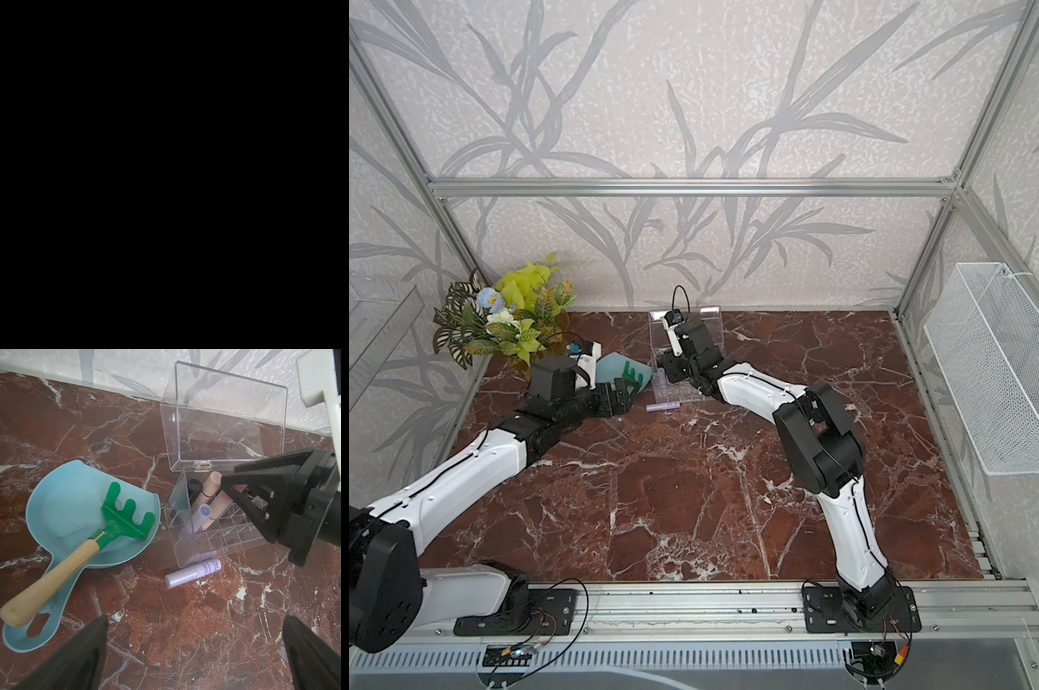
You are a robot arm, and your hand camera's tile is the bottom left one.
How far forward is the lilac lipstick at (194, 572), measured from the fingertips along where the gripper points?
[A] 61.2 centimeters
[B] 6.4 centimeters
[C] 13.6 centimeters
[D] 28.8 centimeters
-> C
